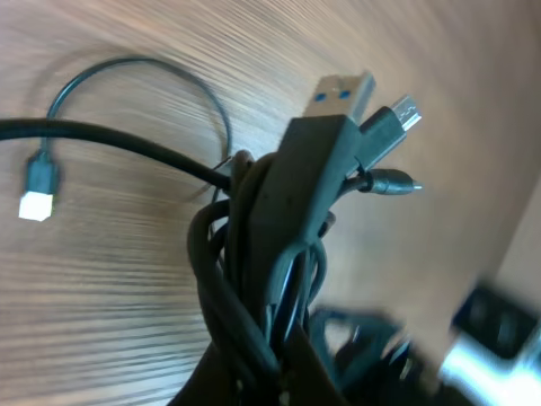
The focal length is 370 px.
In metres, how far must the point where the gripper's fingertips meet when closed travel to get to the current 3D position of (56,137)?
0.156

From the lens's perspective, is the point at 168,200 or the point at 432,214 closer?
the point at 168,200

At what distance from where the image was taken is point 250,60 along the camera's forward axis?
246mm

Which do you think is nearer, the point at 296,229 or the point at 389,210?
the point at 296,229

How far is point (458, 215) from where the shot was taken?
556mm

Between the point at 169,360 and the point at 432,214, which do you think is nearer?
the point at 169,360

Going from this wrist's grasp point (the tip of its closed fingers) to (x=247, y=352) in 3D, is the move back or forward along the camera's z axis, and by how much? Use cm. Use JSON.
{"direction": "back", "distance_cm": 2.5}

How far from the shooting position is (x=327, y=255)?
37.2 cm

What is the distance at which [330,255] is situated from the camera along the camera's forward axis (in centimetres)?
37.5

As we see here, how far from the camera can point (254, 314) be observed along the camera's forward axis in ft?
0.264

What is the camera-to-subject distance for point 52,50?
0.174 metres

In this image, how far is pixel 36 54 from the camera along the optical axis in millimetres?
171

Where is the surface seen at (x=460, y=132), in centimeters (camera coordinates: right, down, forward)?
(24.5, -9.1, 47.5)

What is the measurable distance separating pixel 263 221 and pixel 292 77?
0.208 metres

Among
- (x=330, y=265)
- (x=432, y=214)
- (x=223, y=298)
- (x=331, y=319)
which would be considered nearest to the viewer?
(x=223, y=298)

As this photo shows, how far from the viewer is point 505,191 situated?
0.656 meters

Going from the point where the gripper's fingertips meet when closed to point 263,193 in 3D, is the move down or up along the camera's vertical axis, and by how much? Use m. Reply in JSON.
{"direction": "up", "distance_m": 0.037}

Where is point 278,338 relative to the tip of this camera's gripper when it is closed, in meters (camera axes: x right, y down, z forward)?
(0.005, -0.004, -0.015)

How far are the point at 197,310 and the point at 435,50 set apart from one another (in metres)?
0.348

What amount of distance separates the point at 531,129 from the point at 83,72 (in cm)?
71.6

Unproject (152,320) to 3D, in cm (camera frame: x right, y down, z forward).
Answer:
(-8.5, 8.5, 26.0)

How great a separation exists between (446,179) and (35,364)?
0.486 m

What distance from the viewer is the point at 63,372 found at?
22.9 cm

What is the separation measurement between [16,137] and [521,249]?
894mm

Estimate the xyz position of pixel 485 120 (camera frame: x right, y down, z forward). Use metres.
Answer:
(0.299, -0.115, 0.511)

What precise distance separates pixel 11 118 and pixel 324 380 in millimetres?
187

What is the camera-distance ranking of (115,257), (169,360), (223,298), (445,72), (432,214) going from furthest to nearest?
(432,214) → (445,72) → (169,360) → (115,257) → (223,298)
